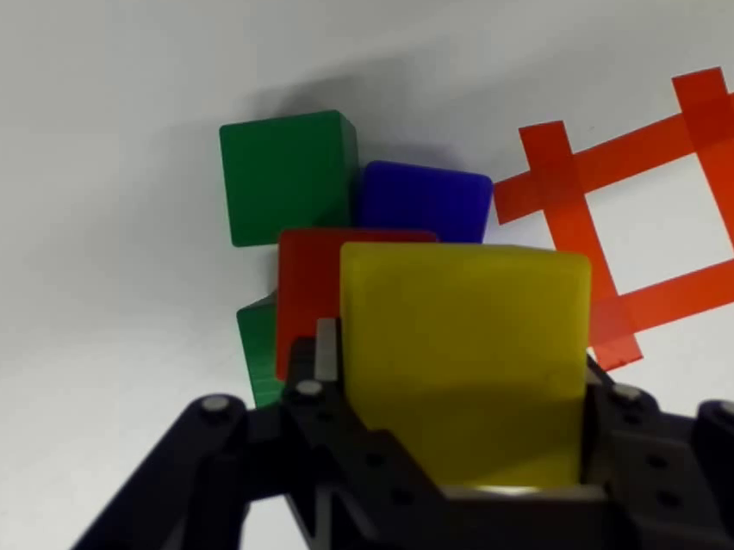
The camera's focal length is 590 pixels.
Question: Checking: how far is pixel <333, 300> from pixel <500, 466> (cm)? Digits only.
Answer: 7.4

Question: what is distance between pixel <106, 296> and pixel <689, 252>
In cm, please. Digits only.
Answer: 27.8

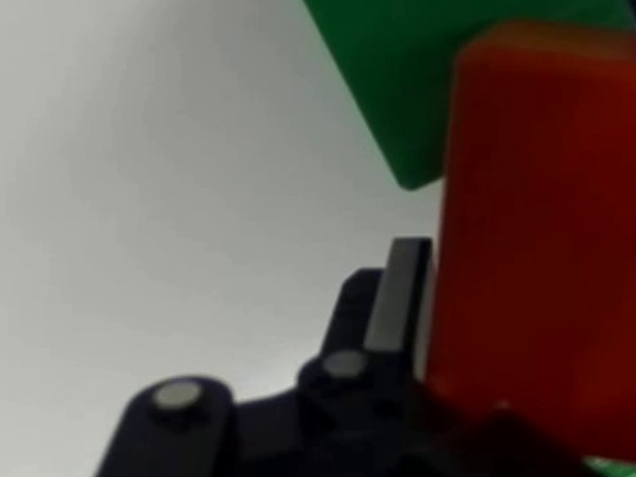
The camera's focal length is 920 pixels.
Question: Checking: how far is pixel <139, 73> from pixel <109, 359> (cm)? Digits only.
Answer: 7.5

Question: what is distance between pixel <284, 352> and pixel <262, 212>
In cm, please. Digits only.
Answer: 3.6

